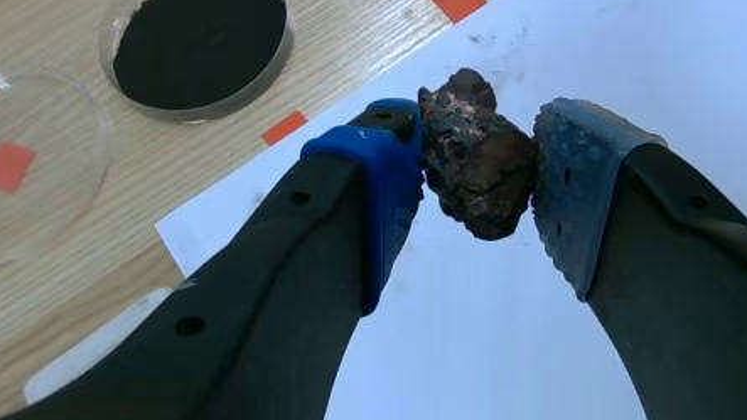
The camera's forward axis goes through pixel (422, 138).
Where is the brownish mineral located with respect to the camera? Answer as x, y, z in millimetres, with axes x right, y down, z forward. (10, 3, 118)
